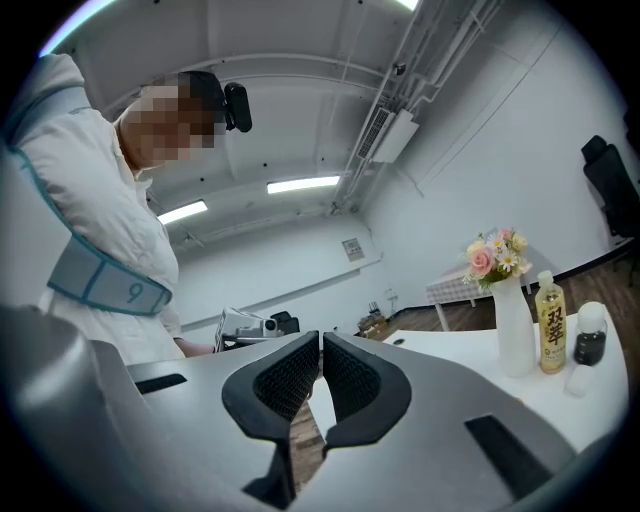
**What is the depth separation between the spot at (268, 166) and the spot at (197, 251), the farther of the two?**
0.55 m

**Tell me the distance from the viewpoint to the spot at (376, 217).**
3.44 m

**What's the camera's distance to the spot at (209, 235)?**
2.63 m

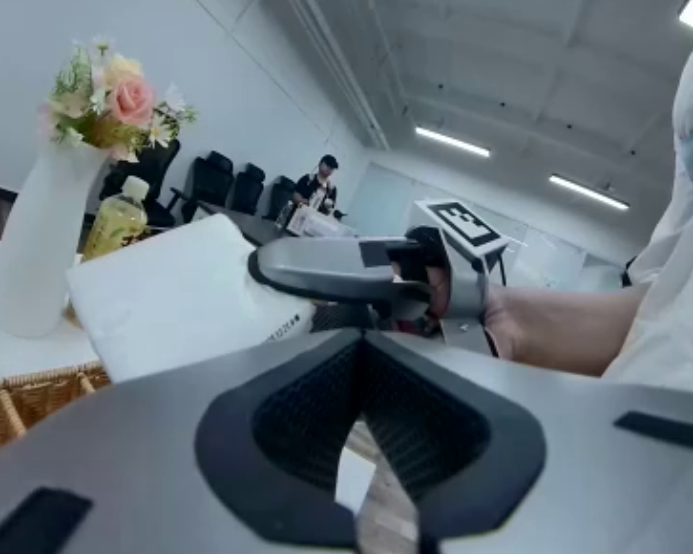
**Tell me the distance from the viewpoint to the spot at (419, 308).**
0.19 m

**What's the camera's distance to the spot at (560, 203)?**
4.21 m

